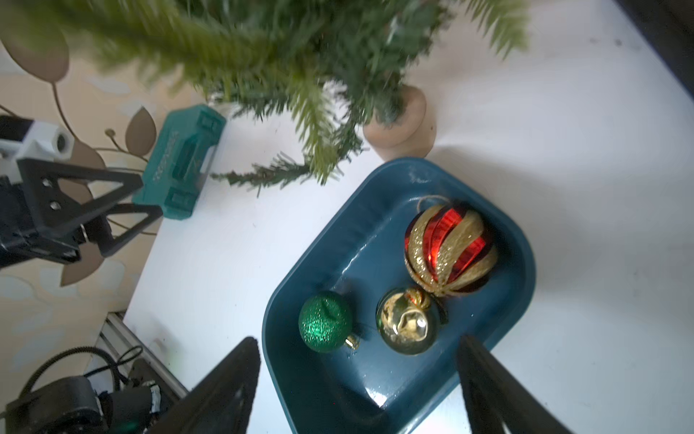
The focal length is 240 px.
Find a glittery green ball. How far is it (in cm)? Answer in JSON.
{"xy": [326, 314], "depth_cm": 25.4}
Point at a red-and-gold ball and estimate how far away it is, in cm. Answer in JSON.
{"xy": [452, 254], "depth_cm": 18.6}
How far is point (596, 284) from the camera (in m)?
0.195
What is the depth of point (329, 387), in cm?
27.1
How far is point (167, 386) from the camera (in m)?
0.399
